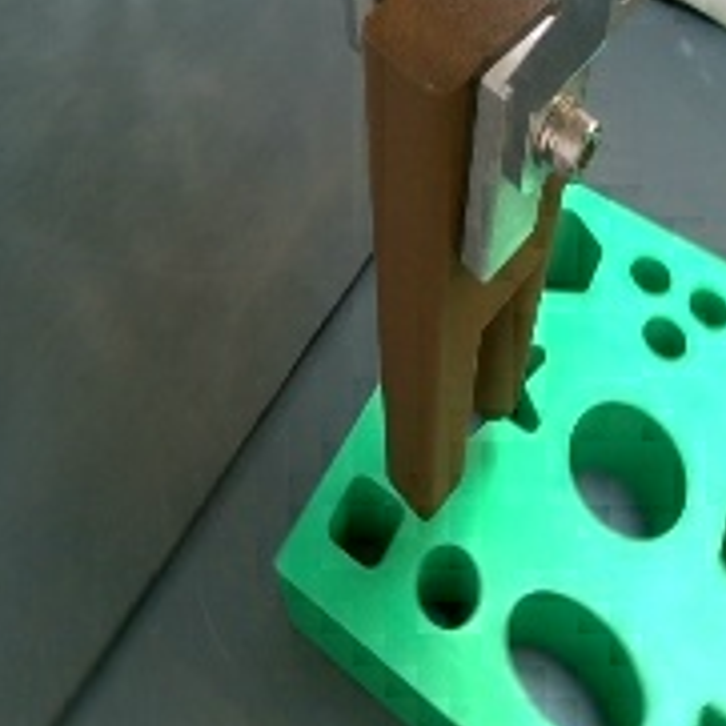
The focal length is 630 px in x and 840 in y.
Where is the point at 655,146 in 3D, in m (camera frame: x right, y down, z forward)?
(0.216, -0.120, 0.443)

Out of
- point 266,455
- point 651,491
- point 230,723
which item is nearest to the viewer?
point 230,723

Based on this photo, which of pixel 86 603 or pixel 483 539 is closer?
pixel 483 539

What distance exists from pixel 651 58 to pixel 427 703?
43.5 cm

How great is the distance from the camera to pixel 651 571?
255 mm

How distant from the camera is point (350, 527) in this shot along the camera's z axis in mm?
291

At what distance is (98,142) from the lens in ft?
0.969

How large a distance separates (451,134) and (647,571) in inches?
7.69

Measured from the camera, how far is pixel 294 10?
36.6 centimetres

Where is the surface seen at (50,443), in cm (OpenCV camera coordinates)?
(-13.4, 2.6, 28.0)

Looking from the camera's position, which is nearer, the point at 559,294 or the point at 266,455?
the point at 559,294

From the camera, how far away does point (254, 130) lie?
34.7 centimetres

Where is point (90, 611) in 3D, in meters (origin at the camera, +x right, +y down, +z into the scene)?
(-0.120, 0.082, 0.290)

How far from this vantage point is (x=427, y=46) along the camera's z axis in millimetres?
116

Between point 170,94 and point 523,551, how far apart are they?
0.236 m

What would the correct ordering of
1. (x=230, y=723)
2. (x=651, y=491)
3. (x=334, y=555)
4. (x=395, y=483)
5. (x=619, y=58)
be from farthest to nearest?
(x=619, y=58) → (x=651, y=491) → (x=230, y=723) → (x=334, y=555) → (x=395, y=483)

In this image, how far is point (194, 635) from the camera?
301 millimetres

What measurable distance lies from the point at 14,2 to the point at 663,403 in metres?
0.322

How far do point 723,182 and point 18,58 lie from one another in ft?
1.418

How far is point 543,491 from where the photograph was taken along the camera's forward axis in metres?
0.272

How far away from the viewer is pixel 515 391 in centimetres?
24.0

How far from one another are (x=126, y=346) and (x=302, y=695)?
5.68 inches

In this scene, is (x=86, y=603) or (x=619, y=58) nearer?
(x=86, y=603)
